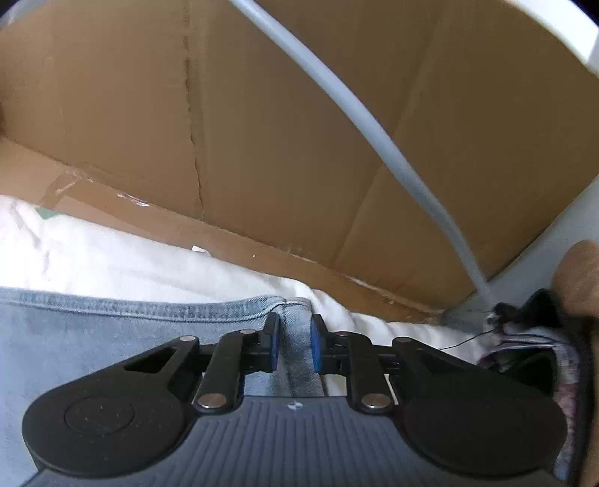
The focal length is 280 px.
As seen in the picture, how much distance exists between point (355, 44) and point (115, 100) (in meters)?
0.188

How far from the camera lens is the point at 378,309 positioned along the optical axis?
20.4cm

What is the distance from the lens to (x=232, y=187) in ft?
0.638

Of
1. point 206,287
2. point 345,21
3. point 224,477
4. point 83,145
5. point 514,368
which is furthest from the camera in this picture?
point 83,145

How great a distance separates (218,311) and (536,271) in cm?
19.8

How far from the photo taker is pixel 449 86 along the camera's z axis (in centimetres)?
9.2

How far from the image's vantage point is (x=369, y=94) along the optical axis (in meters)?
0.109

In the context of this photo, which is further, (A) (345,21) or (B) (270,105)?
(B) (270,105)

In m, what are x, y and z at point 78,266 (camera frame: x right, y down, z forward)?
(-0.172, 0.012, 0.169)

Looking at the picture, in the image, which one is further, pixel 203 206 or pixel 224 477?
pixel 203 206

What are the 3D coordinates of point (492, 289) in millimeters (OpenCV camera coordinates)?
(138, 27, 162)

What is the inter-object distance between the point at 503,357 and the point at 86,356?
25.0 cm

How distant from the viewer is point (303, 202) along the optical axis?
18.2cm

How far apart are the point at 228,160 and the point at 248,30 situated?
0.090 meters

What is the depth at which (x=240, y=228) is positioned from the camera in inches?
8.84

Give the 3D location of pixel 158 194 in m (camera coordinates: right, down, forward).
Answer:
(-0.127, -0.052, 0.229)

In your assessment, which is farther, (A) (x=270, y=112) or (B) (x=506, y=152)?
(A) (x=270, y=112)

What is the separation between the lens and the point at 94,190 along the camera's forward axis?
0.758 ft

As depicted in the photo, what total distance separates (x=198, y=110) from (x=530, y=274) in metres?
0.237

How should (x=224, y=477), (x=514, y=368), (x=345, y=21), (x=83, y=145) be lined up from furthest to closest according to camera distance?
(x=83, y=145)
(x=514, y=368)
(x=345, y=21)
(x=224, y=477)

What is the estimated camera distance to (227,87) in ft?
0.444

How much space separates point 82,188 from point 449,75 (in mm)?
328

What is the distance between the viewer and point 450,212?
139 mm
